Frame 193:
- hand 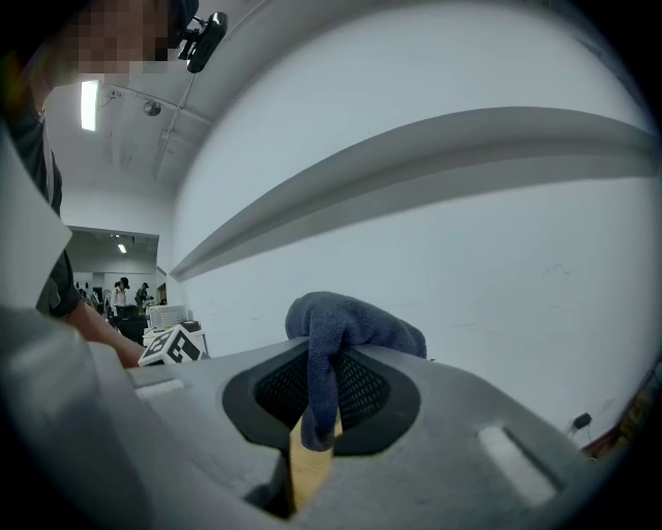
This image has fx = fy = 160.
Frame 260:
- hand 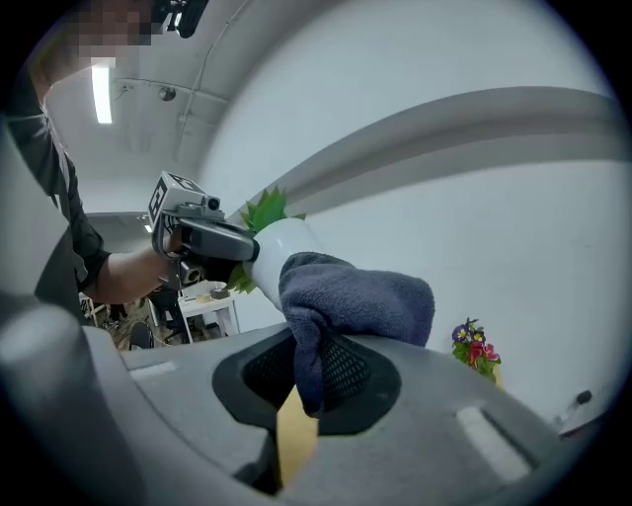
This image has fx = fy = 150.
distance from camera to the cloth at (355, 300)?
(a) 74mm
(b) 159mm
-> a
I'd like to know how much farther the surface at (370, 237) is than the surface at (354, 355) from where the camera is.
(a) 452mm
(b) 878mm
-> a
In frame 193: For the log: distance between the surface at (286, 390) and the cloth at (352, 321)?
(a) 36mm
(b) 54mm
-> b
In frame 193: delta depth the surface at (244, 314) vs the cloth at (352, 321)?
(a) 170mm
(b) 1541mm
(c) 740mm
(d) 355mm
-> c
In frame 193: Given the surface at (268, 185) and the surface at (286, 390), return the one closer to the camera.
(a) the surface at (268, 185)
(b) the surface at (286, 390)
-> b
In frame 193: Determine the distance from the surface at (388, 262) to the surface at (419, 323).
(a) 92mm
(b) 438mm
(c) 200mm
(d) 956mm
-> c
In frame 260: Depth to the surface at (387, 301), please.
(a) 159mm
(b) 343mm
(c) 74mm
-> c
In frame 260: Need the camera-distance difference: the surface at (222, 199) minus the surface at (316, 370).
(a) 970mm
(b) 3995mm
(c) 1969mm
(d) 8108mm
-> a
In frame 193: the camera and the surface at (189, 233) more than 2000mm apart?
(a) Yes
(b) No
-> b
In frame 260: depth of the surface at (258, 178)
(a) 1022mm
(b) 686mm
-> b
